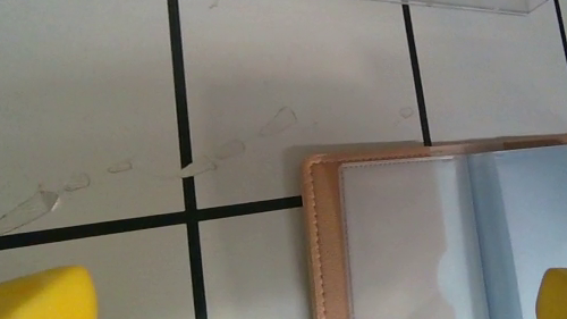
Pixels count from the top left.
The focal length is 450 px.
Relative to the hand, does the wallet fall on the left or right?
Right
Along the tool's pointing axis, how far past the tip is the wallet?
6.9 centimetres
